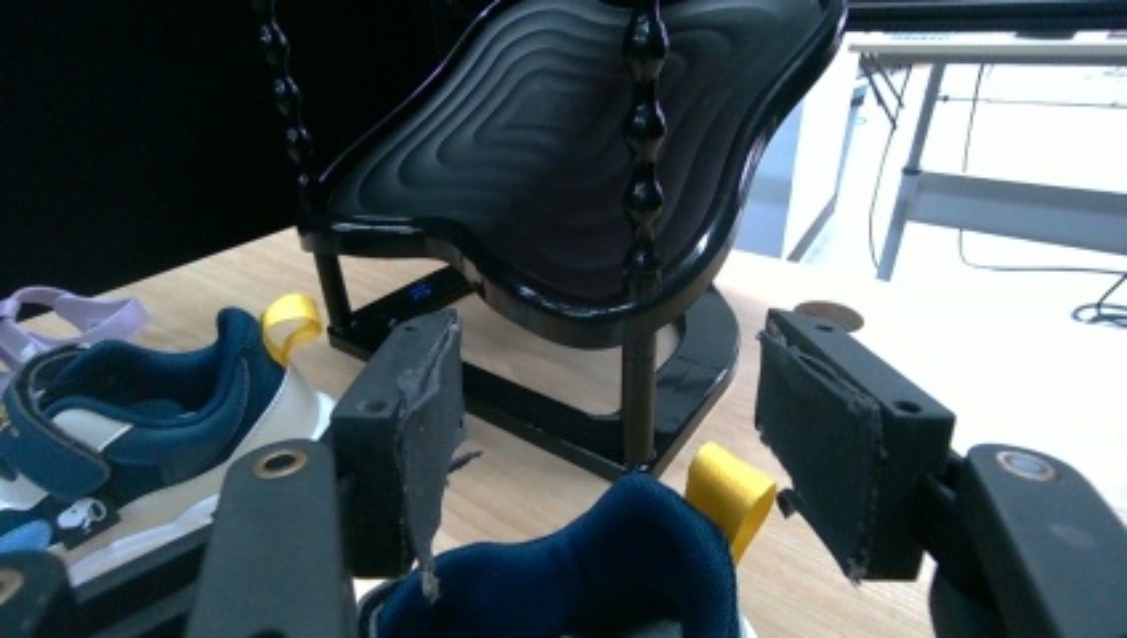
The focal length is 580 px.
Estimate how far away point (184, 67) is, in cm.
102.8
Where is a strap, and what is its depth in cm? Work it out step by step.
Pixel: (729, 490)
Edges: (690, 480), (762, 525)
Size in the image = √((762 − 690)² + (525 − 480)²) = 85 px
Actual size ≈ 2.2 cm
Depth = focal length × actual size ÷ size in the image = 580 × 2.2 ÷ 85 = 15.0 cm
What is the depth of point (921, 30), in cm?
88.5
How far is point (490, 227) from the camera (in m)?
0.310
